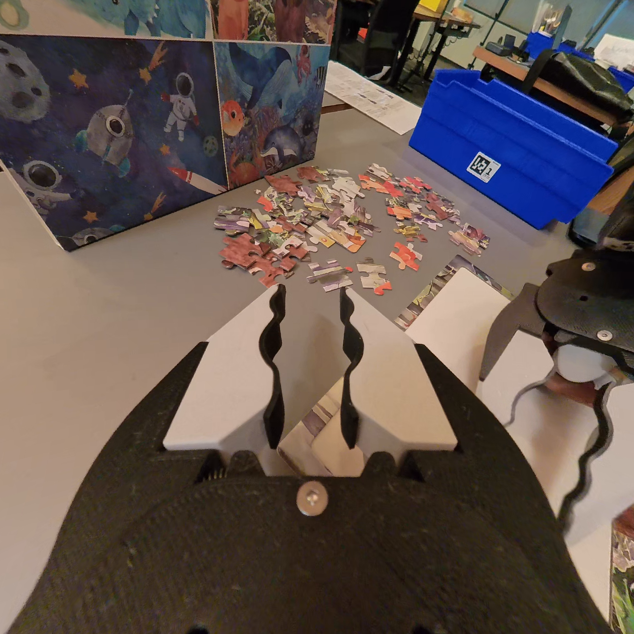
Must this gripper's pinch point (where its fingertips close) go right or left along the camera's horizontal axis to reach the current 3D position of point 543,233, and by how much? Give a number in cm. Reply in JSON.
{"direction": "right", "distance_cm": 35.9}

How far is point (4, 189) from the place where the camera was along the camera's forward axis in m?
0.207

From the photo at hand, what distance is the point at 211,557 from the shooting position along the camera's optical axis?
4.3 cm

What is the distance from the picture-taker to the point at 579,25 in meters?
3.962

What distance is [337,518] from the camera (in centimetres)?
4.7

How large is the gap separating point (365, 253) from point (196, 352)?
226 millimetres

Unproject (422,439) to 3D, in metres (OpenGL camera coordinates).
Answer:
(0.026, -0.030, -0.064)

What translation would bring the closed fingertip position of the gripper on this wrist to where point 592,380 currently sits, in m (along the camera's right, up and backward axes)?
(0.170, -0.053, -0.011)

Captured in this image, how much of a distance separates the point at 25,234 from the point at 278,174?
237mm

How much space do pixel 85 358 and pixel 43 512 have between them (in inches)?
2.96

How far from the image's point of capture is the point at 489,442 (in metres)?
0.064

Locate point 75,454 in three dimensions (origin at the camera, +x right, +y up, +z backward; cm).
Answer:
(-12.0, -6.8, -13.2)

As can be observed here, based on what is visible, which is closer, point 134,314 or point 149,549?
point 149,549

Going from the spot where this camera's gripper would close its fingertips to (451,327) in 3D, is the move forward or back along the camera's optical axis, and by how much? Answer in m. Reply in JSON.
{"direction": "forward", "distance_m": 0.100}

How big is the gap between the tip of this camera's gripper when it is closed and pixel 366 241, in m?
0.165

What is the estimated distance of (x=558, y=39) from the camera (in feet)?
4.596

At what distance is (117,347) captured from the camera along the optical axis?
165mm

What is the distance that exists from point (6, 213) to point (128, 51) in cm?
14.7

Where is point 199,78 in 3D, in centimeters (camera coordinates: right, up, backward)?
(-8.8, 17.9, -20.0)

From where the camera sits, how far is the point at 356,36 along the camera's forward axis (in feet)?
6.647

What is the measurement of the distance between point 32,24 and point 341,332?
0.236 m

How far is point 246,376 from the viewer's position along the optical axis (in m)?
0.081

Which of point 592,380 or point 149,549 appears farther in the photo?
point 592,380

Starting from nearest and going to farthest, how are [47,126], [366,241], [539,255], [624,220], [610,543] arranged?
[624,220] < [47,126] < [610,543] < [366,241] < [539,255]

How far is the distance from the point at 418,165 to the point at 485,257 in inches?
8.33

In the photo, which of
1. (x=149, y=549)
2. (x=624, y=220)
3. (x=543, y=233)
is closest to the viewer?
(x=149, y=549)
